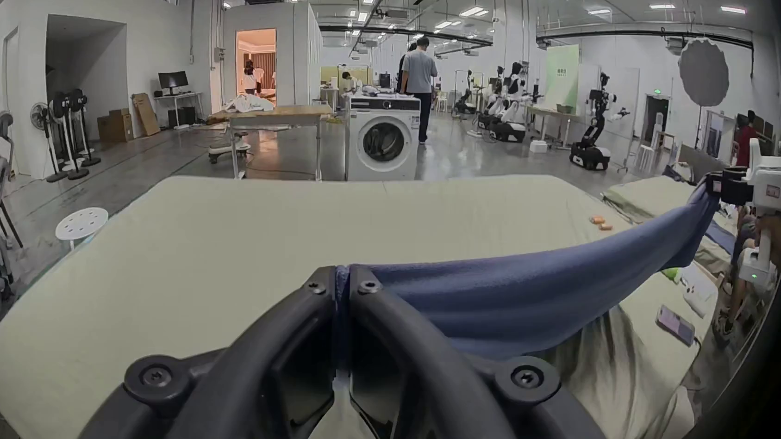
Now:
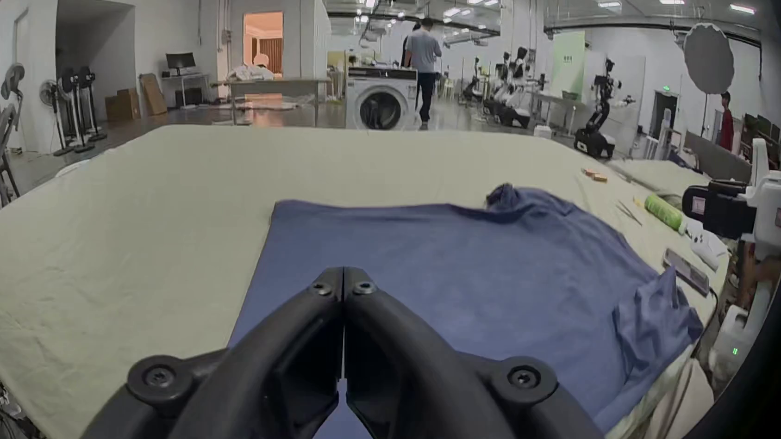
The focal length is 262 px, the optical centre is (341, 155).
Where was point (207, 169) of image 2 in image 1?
[232, 253]
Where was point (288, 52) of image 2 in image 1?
[281, 69]
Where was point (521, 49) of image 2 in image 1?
[516, 64]
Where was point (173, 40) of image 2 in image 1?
[166, 58]
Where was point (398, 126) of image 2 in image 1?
[401, 156]
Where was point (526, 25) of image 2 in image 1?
[519, 37]
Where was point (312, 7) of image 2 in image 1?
[305, 23]
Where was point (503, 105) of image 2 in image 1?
[499, 120]
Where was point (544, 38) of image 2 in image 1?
[536, 49]
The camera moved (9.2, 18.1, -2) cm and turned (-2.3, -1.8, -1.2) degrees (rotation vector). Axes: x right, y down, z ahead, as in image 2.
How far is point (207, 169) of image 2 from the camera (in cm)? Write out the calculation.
Match in image 1: (232, 253)
Lens distortion: too large to triangulate
Depth ≈ 63.5 cm
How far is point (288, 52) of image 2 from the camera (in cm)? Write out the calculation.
Match in image 1: (281, 69)
Lens distortion: small
Without the rotation = (281, 69) rotated by (2.3, 1.8, 1.2) degrees = (291, 57)
Shift in y = 57 - 52 = 5 px, too small to triangulate
Depth ≈ 652.2 cm
